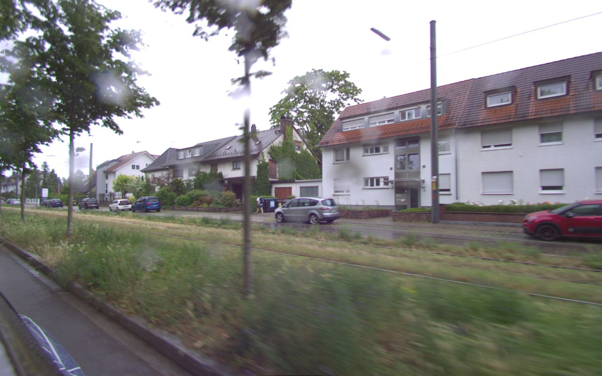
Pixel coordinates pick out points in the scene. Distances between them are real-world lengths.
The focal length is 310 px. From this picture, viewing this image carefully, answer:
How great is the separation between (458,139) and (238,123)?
22180 mm

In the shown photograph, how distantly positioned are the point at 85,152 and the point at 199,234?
5776 millimetres

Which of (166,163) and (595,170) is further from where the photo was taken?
(166,163)

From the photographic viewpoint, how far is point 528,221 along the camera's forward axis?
1236cm

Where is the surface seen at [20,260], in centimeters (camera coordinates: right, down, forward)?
(-656, 171, 743)

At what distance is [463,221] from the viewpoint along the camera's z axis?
56.4 ft

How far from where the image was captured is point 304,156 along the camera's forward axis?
1617 inches

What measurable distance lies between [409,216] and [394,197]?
19.8ft

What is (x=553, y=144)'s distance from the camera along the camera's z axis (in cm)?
1855

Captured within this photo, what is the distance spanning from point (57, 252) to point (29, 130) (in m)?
9.31

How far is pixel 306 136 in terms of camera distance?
51.1 m

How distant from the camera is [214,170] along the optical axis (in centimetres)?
4146

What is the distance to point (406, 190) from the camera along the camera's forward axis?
26281mm

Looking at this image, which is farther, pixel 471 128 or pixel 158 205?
pixel 158 205

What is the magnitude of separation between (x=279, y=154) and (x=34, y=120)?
26.1 m

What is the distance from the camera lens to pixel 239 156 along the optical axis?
3771 cm

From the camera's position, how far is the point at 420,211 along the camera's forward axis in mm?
19184

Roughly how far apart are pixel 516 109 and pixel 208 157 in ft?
114

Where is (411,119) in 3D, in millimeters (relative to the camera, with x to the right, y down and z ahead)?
(10241, -5845, 27895)

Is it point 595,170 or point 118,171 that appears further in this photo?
point 118,171

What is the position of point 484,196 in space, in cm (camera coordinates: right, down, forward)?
(1251, 64, 2082)

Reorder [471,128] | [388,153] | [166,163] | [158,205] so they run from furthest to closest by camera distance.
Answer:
[166,163] → [158,205] → [388,153] → [471,128]

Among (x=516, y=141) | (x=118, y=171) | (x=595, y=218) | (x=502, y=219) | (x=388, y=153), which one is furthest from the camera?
(x=118, y=171)
